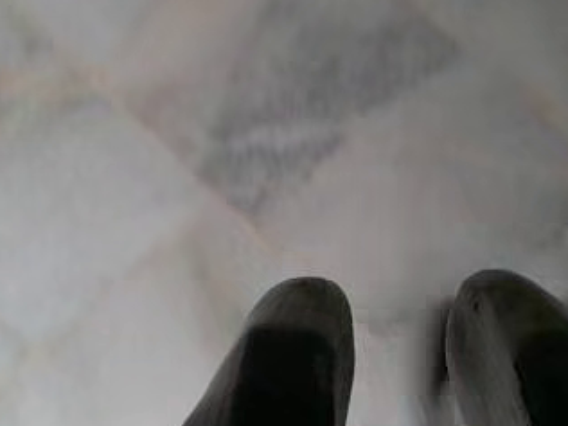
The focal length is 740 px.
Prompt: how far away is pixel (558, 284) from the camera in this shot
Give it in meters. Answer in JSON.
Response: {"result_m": 0.631}

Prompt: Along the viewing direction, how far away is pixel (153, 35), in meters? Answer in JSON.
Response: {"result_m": 0.713}

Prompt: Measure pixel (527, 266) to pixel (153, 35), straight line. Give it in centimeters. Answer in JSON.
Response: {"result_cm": 40.8}

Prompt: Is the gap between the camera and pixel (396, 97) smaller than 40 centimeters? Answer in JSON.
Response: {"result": false}

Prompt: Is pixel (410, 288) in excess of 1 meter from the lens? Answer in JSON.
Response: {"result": false}

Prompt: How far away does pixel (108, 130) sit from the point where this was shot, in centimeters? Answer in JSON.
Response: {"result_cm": 71.3}

